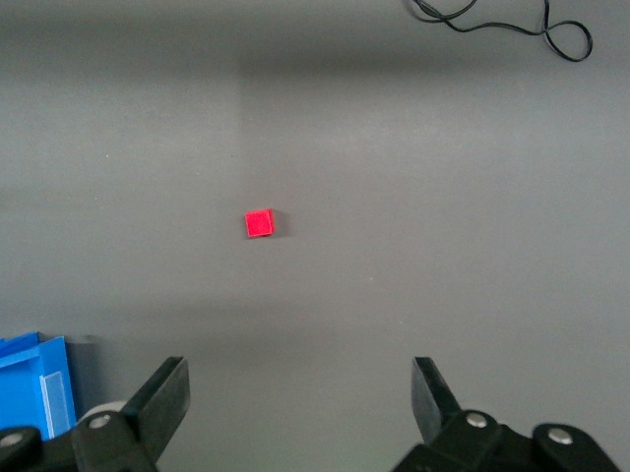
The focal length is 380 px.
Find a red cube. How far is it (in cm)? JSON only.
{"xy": [259, 223], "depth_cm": 56.3}
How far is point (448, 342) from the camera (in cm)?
61.6
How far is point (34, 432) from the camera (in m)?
0.102
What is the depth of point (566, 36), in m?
0.547
